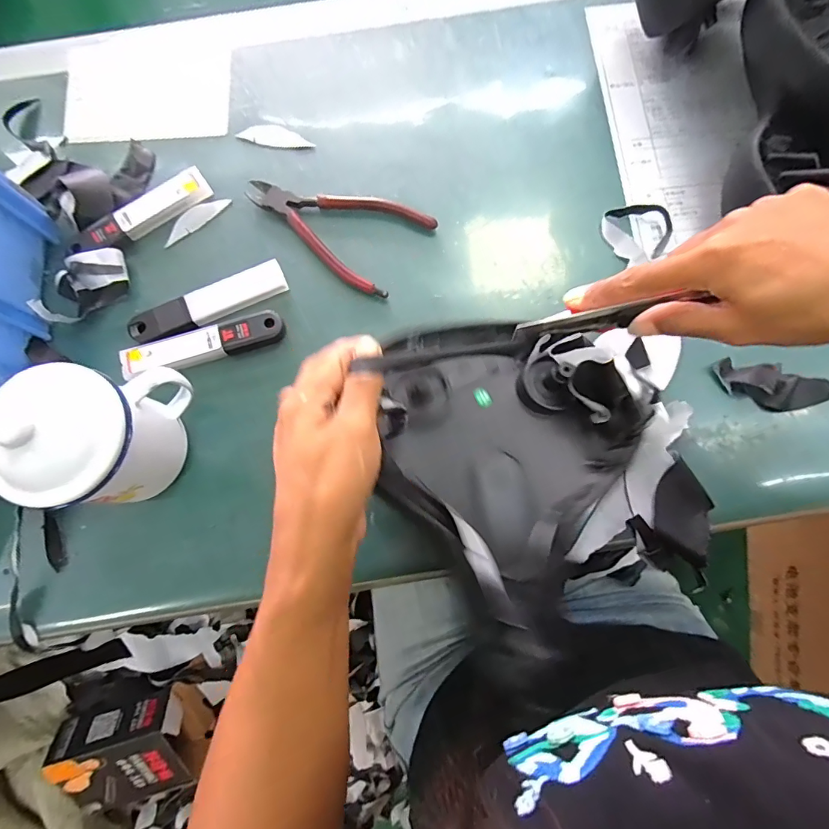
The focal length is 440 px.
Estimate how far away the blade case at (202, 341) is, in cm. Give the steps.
Edges: (121, 369), (284, 324)
True size parallel to the image plane: about 13.6 cm
Size in pixels = sqrt((284 - 121)^2 + (369 - 324)^2) = 169 px
Depth = focal length * true size / size in pixels = 440 * 13.6 / 169 = 35.4 cm
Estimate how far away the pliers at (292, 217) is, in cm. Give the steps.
Edges: (247, 190), (437, 226)
True size parallel to the image plane: about 16.3 cm
Size in pixels = sqrt((437 - 247)^2 + (226 - 190)^2) = 193 px
Depth = focal length * true size / size in pixels = 440 * 16.3 / 193 = 37.2 cm
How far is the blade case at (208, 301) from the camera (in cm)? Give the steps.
Edges: (130, 336), (283, 273)
True size parallel to the image plane: about 13.4 cm
Size in pixels = sqrt((283 - 130)^2 + (336 - 273)^2) = 165 px
Depth = focal length * true size / size in pixels = 440 * 13.4 / 165 = 35.7 cm
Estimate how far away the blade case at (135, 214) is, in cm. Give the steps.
Edges: (75, 251), (203, 176)
True size parallel to the image plane: about 12.5 cm
Size in pixels = sqrt((203 - 75)^2 + (251 - 176)^2) = 148 px
Depth = focal length * true size / size in pixels = 440 * 12.5 / 148 = 37.2 cm
